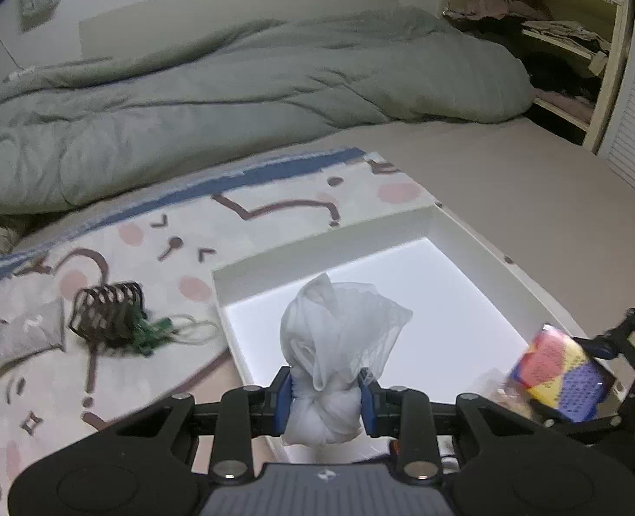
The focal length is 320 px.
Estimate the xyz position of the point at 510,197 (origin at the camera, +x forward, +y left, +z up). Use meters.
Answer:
(0.517, -0.353, 0.122)

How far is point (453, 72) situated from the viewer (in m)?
0.77

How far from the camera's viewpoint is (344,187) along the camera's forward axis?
0.47 meters

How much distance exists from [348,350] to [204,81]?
2.099 feet

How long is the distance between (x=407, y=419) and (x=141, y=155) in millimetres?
587

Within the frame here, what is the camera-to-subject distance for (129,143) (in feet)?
1.61

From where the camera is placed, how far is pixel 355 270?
1.157ft

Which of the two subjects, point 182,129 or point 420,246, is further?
point 182,129

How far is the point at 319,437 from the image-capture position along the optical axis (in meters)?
0.12

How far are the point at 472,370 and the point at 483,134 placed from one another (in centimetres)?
73.7

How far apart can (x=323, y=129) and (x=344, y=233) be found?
0.41 meters

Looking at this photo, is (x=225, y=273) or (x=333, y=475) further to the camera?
(x=225, y=273)

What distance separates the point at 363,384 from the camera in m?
0.12

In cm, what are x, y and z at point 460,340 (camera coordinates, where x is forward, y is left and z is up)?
(28.3, -13.9, -7.6)

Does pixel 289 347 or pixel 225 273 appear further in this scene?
pixel 225 273

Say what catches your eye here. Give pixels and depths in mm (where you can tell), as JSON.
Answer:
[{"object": "small grey pouch", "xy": [23, 334]}, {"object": "grey duvet", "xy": [240, 100], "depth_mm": 572}, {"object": "shallow white box", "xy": [322, 248], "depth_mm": 335}, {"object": "patterned blanket", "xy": [122, 230], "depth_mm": 370}, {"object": "dark brown ribbed clip", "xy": [107, 317], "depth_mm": 259}]

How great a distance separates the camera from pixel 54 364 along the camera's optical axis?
0.25 m

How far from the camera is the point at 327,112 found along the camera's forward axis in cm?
64.6
